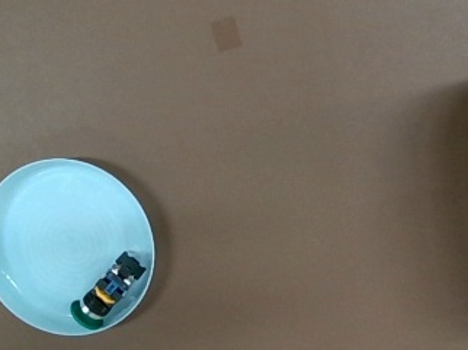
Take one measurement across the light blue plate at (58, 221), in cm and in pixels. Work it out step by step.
True size ≈ 18.1 cm
Edges: (66, 160), (66, 334)
Size in the image = 334 - 160 = 174 px
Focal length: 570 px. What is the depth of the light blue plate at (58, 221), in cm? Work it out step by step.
Depth = focal length · true size / size in the image = 570 · 18.1 / 174 = 59.3 cm
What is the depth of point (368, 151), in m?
0.548
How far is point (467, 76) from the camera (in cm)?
53.0
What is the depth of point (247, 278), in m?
0.578
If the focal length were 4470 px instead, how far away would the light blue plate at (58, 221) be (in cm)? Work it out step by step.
Depth = focal length · true size / size in the image = 4470 · 18.1 / 174 = 465.0 cm
